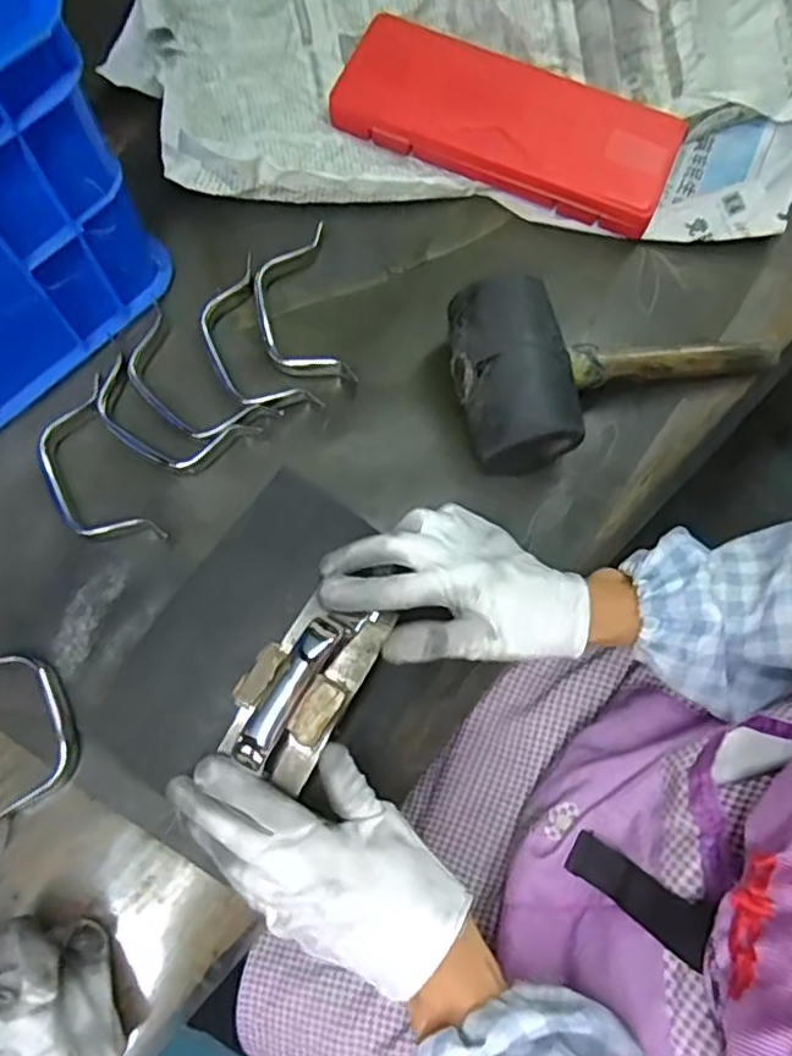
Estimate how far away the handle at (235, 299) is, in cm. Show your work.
Opposite edges: (248, 257), (316, 404)
Actual size ≈ 11.2 cm
Apparent size = √((316 − 248)² + (404 − 257)²) = 162 px
Focal length ≈ 710 px
Depth = focal length × actual size / apparent size = 710 × 11.2 / 162 = 49.1 cm
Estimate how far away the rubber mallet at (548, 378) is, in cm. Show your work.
Opposite edges: (484, 471), (764, 346)
Actual size ≈ 20.2 cm
Apparent size = √((764 − 484)² + (471 − 346)²) = 307 px
Depth = focal length × actual size / apparent size = 710 × 20.2 / 307 = 46.7 cm
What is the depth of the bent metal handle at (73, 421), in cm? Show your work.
Opposite edges: (96, 375), (166, 540)
Actual size ≈ 11.6 cm
Apparent size = √((166 − 96)² + (540 − 375)²) = 179 px
Depth = focal length × actual size / apparent size = 710 × 11.6 / 179 = 46.0 cm
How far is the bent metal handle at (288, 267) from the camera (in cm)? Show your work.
Opposite edges: (319, 222), (353, 385)
Actual size ≈ 11.6 cm
Apparent size = √((353 − 319)² + (385 − 222)²) = 167 px
Depth = focal length × actual size / apparent size = 710 × 11.6 / 167 = 49.3 cm
